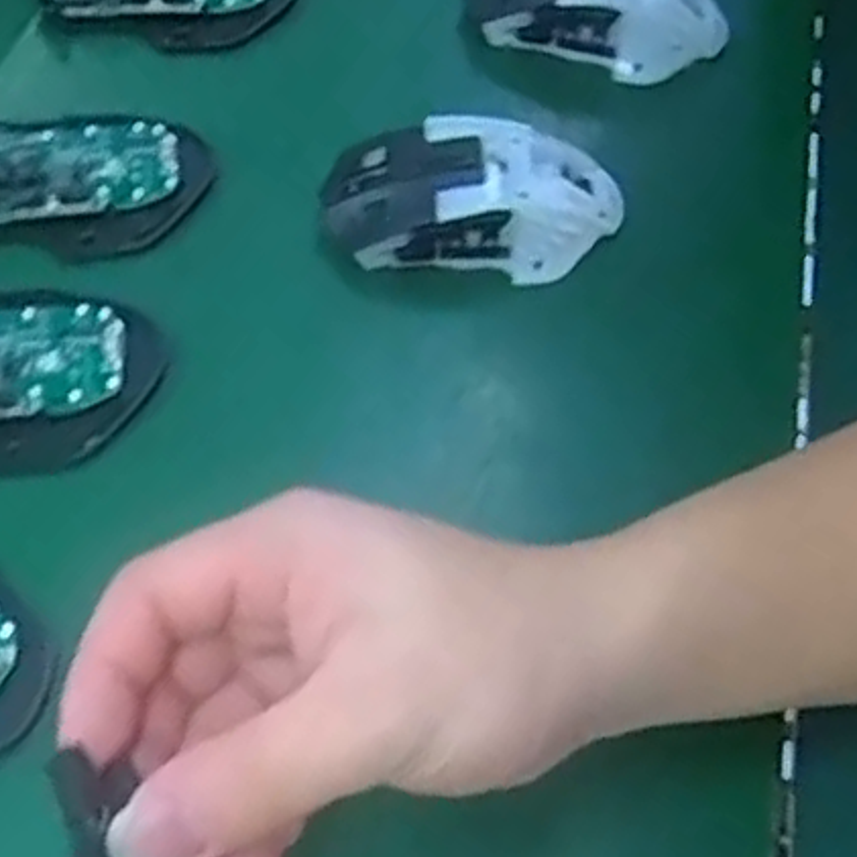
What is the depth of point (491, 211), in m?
0.468
